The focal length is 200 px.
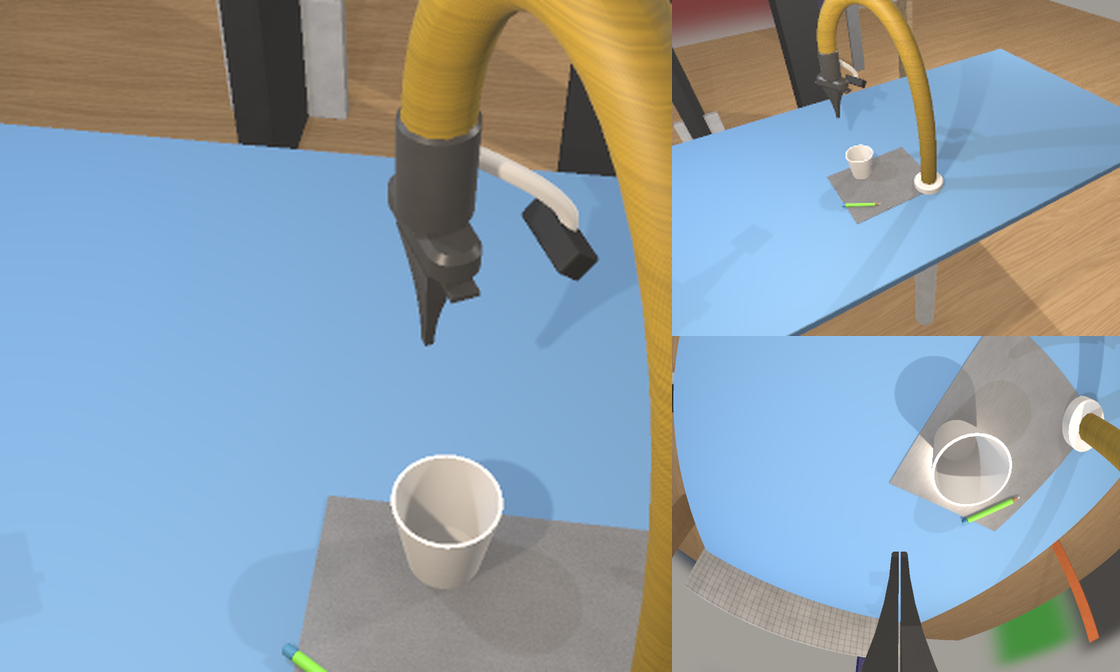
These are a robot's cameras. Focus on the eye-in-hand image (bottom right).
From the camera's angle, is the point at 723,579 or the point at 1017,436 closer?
the point at 1017,436

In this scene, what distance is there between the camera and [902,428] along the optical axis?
25.1cm

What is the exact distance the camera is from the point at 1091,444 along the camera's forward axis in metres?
0.18

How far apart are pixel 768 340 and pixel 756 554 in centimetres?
52.6

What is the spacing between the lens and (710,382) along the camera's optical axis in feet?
0.60

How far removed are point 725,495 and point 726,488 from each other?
24 millimetres

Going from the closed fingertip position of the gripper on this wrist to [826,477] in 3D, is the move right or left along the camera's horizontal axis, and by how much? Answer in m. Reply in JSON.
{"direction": "left", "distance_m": 0.110}

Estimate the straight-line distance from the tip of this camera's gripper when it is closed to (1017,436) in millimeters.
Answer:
251

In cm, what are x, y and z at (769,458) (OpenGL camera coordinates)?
(-20.7, 7.5, -28.1)

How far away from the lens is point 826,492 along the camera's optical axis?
32.4 cm

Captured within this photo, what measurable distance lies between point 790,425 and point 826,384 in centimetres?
8.0

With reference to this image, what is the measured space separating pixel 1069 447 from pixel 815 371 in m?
0.39

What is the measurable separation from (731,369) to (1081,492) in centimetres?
66.2

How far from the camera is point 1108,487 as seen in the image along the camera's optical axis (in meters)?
0.28

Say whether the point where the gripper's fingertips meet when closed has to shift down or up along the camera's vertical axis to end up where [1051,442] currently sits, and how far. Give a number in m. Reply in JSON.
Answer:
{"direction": "up", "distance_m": 0.123}

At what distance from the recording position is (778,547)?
437mm

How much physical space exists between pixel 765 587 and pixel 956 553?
0.65 m

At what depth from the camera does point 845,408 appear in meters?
0.23

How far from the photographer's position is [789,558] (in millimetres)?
468

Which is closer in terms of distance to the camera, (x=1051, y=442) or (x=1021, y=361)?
(x=1021, y=361)

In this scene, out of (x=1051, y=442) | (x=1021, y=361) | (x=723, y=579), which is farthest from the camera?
(x=723, y=579)

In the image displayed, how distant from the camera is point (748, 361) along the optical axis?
0.583 feet

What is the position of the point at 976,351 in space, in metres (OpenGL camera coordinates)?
(0.094, 0.178, -0.178)

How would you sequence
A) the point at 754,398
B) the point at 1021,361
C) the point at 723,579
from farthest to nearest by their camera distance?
the point at 723,579 > the point at 754,398 > the point at 1021,361

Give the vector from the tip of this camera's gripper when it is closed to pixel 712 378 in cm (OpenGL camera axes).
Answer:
(-28.9, 22.5, -7.2)

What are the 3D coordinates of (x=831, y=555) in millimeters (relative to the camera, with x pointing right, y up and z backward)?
(-147, -118, -441)

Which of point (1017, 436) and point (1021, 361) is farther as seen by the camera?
point (1017, 436)
